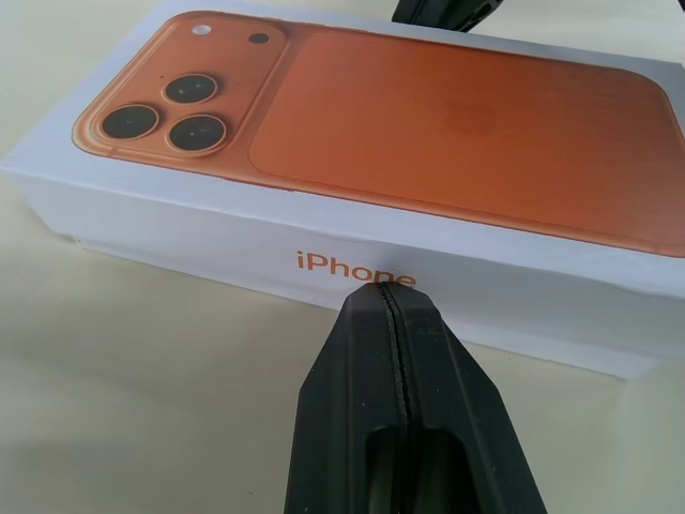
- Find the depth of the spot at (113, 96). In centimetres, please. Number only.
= 11.5
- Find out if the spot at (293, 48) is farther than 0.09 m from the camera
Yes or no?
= yes
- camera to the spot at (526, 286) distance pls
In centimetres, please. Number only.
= 9.0
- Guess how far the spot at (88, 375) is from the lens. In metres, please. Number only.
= 0.107
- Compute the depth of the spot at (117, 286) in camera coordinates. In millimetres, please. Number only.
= 121
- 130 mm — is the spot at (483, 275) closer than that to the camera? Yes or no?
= yes
